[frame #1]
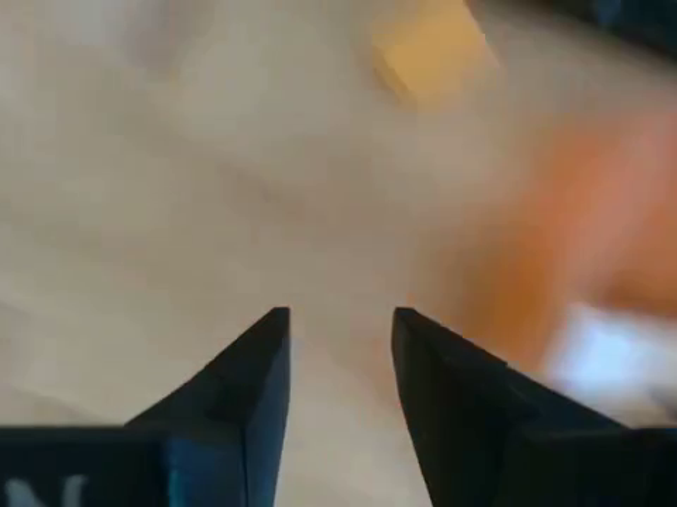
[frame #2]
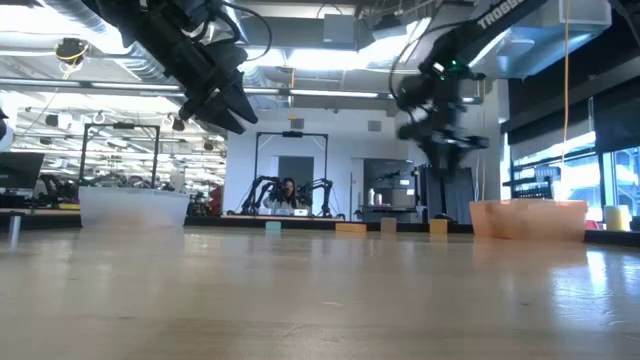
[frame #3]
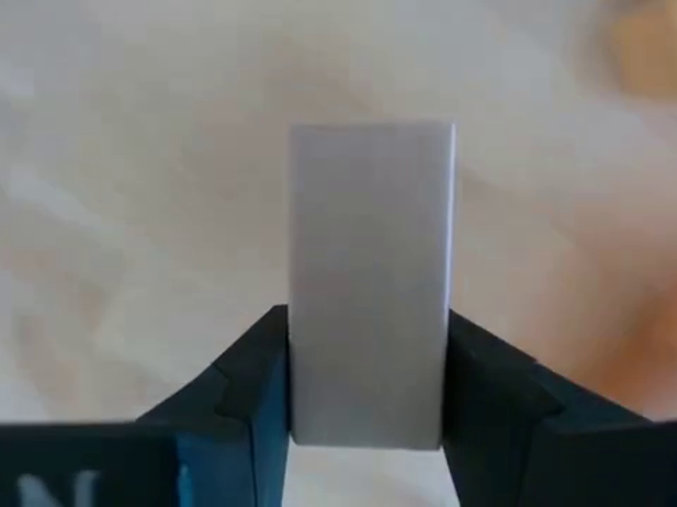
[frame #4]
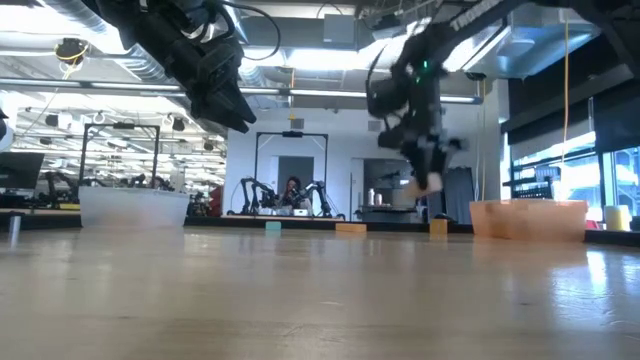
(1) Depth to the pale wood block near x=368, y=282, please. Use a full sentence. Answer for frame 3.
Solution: Relative to the camera, the pale wood block near x=368, y=282 sits at a depth of 8.3 centimetres.
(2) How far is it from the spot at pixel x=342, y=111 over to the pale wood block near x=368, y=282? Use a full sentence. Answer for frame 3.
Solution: Taking depth into account, the spot at pixel x=342, y=111 and the pale wood block near x=368, y=282 are 9.3 centimetres apart.
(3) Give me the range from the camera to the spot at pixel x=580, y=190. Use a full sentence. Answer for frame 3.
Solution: Seen from the camera, the spot at pixel x=580, y=190 lies at a depth of 17.3 centimetres.
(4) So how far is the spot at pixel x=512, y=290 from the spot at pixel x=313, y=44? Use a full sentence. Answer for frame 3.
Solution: Going straight from the spot at pixel x=512, y=290 to the spot at pixel x=313, y=44 covers 11.9 centimetres.
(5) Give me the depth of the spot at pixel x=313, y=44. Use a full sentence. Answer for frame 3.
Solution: The distance between the lens and the spot at pixel x=313, y=44 is 15.0 centimetres.
